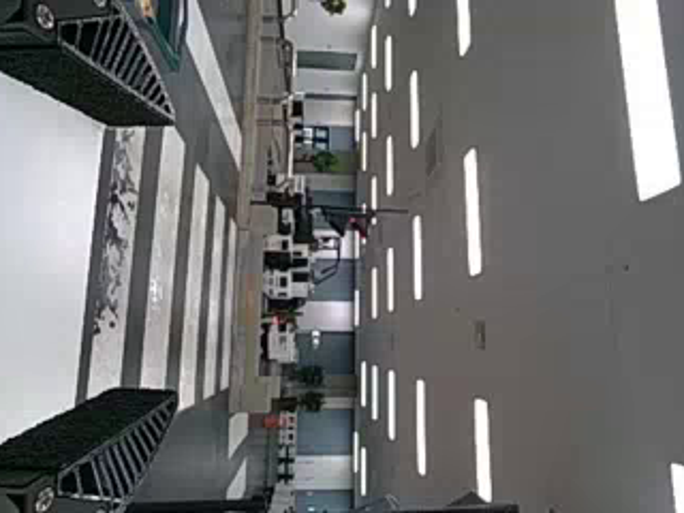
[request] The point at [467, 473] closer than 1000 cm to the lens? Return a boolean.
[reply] True
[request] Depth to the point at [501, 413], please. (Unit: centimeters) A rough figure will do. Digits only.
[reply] 382
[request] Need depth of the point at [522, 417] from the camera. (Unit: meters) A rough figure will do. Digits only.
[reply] 3.44
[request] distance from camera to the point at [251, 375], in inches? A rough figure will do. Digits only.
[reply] 278
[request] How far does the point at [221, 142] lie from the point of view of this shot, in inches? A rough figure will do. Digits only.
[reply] 212
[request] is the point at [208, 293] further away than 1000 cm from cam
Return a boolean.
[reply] False
